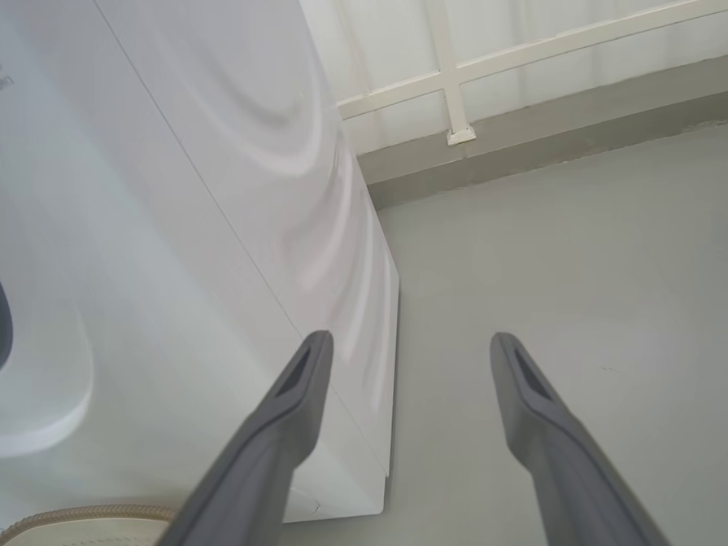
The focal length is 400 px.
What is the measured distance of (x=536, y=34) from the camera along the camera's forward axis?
970 millimetres

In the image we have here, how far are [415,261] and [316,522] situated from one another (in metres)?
0.52

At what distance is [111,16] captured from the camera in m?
0.21

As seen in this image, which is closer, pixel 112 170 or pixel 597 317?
pixel 112 170

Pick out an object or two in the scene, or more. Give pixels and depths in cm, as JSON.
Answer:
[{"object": "washing machine", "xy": [189, 190], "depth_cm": 24.1}]

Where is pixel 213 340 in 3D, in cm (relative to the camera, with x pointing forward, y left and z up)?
(26.0, 9.6, -4.3)

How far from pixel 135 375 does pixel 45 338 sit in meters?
0.08

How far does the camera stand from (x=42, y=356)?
1.048 ft

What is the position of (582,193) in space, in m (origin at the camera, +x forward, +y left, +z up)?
(0.817, -0.457, 0.168)

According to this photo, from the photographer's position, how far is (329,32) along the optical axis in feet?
3.40

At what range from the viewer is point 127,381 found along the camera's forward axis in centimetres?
29.4

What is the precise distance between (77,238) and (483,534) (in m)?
0.42

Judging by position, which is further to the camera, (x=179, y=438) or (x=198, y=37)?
(x=179, y=438)

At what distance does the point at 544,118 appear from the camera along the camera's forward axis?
3.354 ft

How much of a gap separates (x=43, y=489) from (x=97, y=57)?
1.479 ft

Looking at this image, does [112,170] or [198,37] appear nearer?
[112,170]

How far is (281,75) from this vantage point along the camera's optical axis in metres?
0.42

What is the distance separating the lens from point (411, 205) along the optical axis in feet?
3.42
